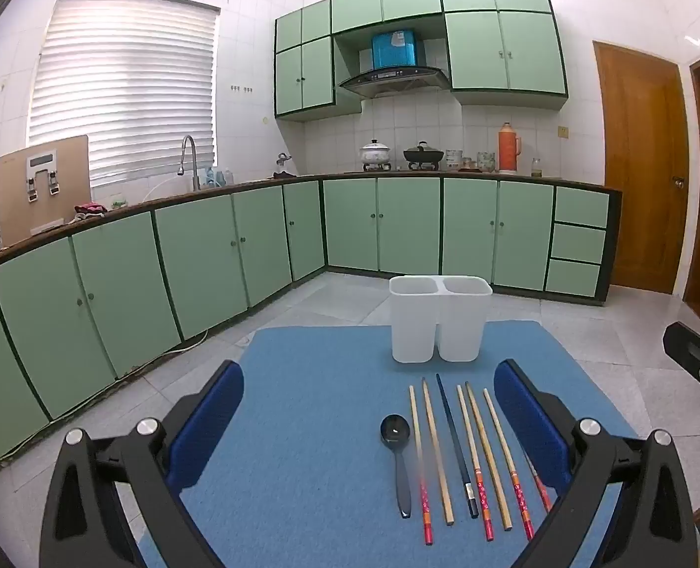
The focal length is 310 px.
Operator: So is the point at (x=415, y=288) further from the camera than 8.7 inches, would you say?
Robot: Yes
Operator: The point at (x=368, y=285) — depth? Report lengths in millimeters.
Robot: Around 2202 millimeters
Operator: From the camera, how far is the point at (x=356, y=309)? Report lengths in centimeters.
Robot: Around 185.4 centimeters
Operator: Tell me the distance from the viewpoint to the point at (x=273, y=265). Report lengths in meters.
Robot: Around 1.960 meters
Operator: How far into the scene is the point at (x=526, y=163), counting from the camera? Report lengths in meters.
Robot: Around 1.939 meters
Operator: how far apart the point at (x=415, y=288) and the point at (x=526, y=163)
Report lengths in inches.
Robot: Around 84.2 inches
